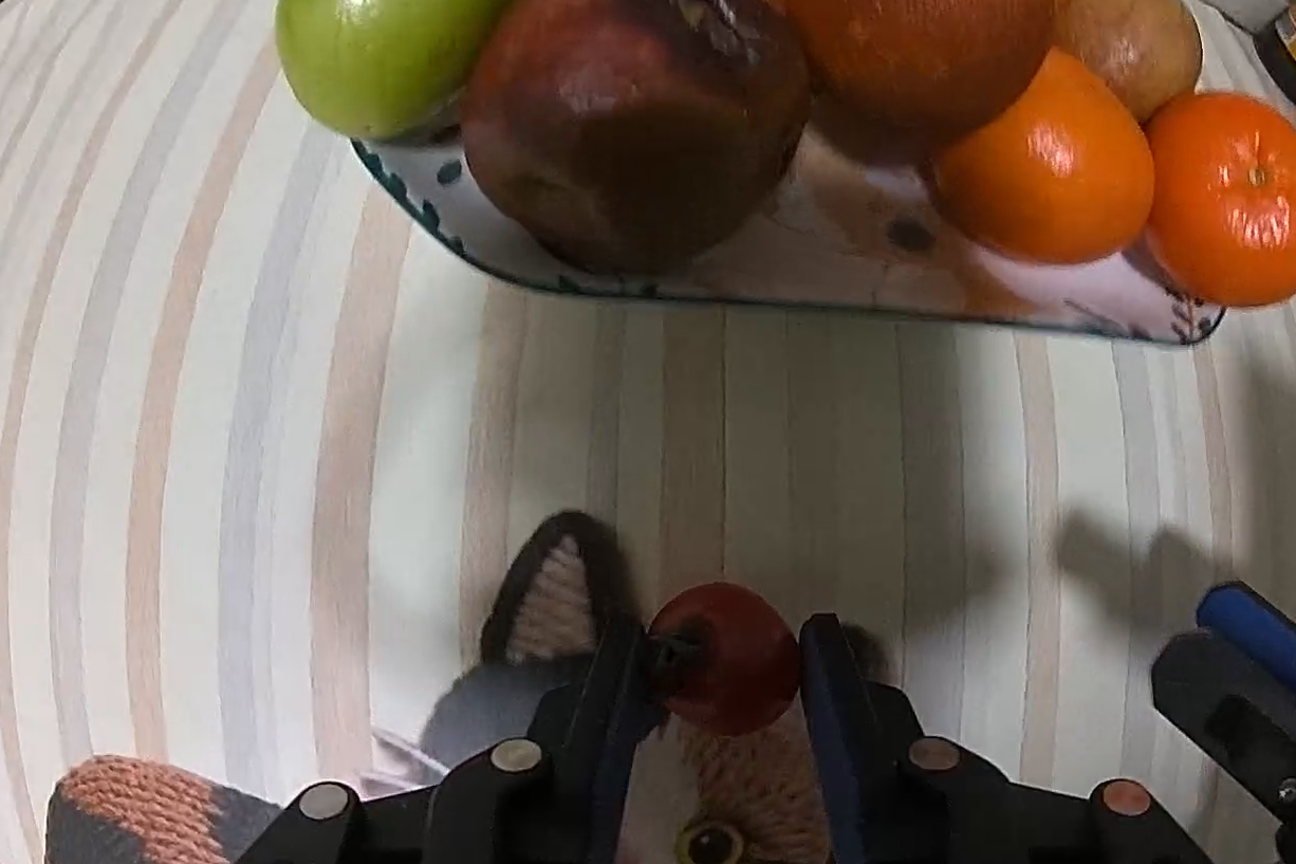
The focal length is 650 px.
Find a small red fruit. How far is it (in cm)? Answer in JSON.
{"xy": [730, 671], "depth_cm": 11.4}
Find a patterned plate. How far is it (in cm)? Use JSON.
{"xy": [820, 300], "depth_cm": 13.1}
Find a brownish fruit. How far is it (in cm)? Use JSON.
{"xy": [1132, 25], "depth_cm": 12.6}
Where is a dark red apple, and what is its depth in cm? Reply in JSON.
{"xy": [630, 110], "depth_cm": 9.0}
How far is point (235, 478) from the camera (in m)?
0.128
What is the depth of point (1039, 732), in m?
0.151
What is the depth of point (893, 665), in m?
0.148
